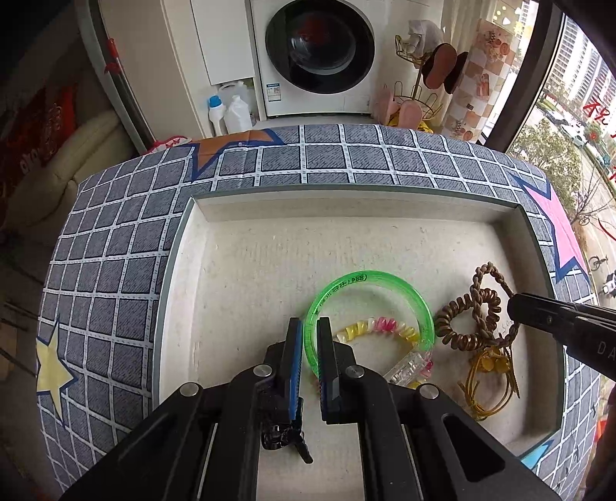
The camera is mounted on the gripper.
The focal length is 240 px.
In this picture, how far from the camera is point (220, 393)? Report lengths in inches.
2.7
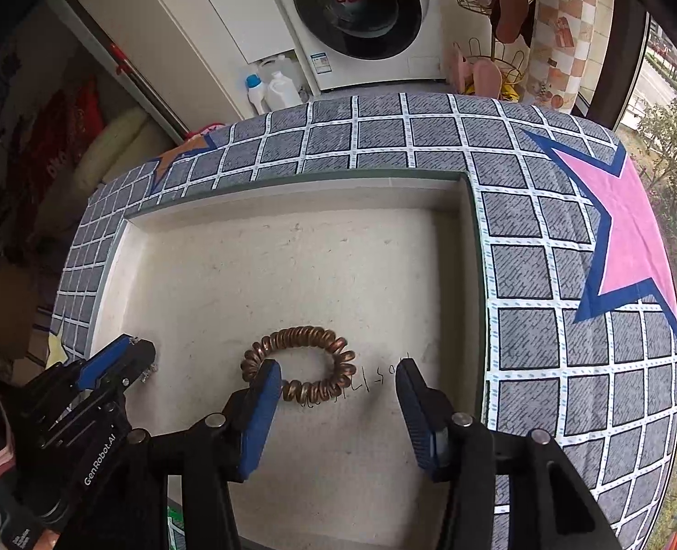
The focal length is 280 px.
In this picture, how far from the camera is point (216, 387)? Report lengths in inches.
6.1
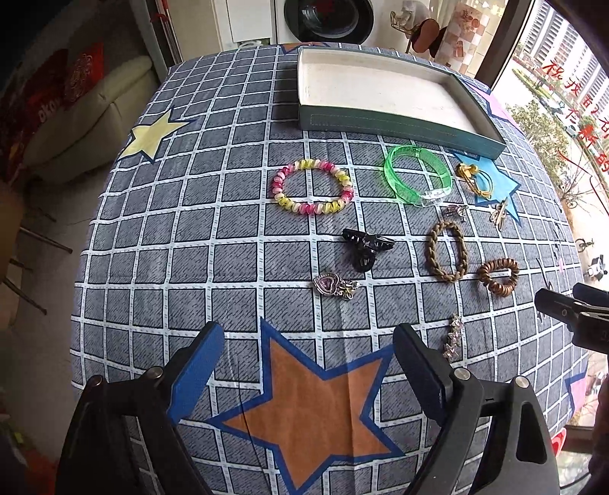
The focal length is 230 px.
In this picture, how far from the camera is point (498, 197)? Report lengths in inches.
8.5
